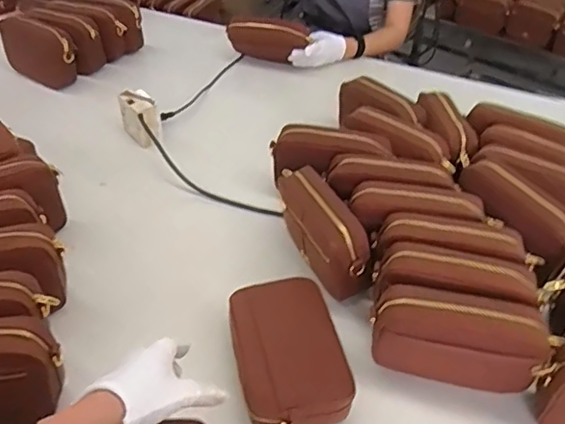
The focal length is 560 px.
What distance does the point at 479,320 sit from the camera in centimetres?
61.9

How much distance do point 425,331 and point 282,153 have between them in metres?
0.383

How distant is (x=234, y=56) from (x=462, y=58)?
1637mm

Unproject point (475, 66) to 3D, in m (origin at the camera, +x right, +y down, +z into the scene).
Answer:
(0.890, -0.672, 2.561)

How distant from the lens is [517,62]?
226.8cm

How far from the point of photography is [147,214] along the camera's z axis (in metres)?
0.920

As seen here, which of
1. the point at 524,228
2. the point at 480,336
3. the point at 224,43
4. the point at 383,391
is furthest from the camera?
the point at 224,43

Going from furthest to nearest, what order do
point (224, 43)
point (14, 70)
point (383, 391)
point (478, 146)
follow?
point (224, 43) → point (14, 70) → point (478, 146) → point (383, 391)

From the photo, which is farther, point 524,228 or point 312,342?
point 524,228

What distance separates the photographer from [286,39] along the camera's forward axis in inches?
50.22

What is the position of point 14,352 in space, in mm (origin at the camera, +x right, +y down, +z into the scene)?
(-284, 149, 592)

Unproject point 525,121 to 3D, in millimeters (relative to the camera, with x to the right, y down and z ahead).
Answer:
(419, -155, 957)

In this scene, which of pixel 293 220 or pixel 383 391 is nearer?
pixel 383 391

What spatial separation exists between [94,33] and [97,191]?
0.451m

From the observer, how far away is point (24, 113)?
1.156 meters

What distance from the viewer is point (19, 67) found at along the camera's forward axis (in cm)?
124.5

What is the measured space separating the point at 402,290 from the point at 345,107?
495 mm

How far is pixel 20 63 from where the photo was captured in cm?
123.8

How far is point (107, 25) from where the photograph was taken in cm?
126.9

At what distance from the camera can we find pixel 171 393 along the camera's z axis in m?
0.481

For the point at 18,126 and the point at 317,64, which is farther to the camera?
the point at 317,64

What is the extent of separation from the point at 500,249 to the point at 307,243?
26.2cm

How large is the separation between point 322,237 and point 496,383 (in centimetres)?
27.2
